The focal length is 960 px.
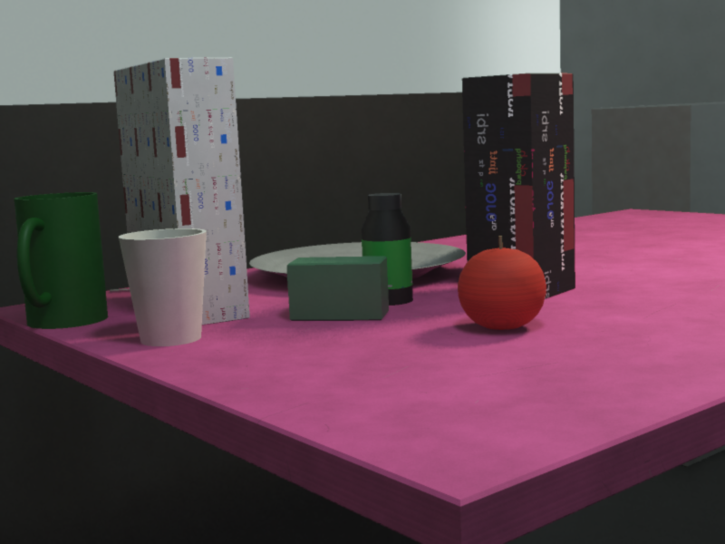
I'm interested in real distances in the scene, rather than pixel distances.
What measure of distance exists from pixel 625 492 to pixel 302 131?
157.4 centimetres

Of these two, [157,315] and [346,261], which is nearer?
[157,315]

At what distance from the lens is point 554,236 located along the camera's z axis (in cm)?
86.8

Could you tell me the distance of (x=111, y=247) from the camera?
1361 millimetres

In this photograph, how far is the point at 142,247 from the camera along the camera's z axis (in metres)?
0.727

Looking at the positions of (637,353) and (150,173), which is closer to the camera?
(637,353)

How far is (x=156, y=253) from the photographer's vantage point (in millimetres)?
727

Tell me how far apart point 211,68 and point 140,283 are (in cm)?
19.2

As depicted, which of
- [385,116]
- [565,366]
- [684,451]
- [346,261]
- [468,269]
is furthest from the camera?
[385,116]

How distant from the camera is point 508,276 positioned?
2.362 ft

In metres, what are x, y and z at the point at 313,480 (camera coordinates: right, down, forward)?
(-0.027, 0.112, 0.515)

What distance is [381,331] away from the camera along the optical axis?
766mm

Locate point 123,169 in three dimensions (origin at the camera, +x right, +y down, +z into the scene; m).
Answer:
(-0.230, -0.099, 0.925)

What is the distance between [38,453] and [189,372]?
757mm

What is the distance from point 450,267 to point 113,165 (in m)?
0.551

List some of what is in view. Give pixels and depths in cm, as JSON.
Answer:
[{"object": "bottle", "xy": [390, 243], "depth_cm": 85.8}, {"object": "mug", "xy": [61, 259], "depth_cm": 82.4}, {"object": "box", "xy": [522, 170], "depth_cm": 83.5}]

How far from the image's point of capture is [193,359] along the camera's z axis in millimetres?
702

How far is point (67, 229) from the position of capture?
2.700 feet
